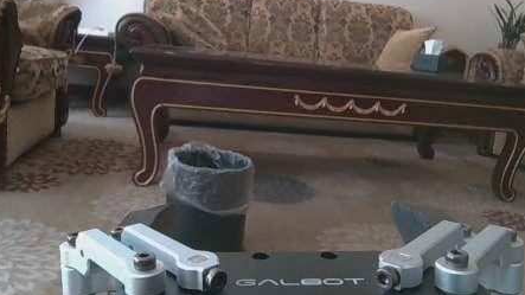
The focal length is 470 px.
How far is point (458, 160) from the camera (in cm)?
275.2
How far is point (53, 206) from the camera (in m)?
1.49
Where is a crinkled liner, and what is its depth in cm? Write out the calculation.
Pixel: (206, 178)
Endpoints: (167, 167), (251, 190)
Apparent span = sqrt((251 - 167)^2 + (190 - 167)^2) = 87 px
Real span ≈ 22.4 cm
Distance = focal length * real span / apparent span = 470 * 22.4 / 87 = 121.0 cm
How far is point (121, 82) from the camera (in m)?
3.03
